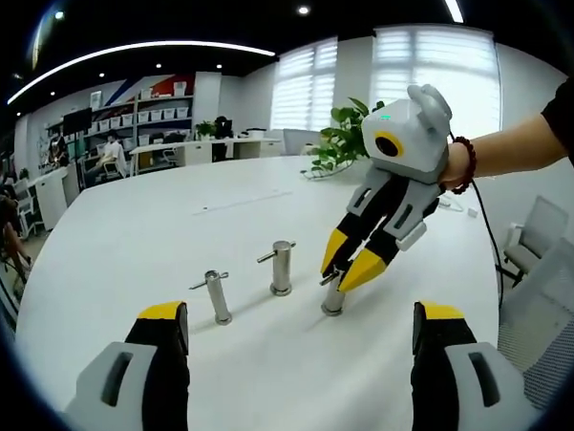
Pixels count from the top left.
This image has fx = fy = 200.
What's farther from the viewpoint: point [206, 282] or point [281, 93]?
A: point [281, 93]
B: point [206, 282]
A
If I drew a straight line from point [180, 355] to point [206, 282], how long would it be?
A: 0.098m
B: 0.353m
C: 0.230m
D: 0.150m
A
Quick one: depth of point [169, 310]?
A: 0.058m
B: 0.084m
B
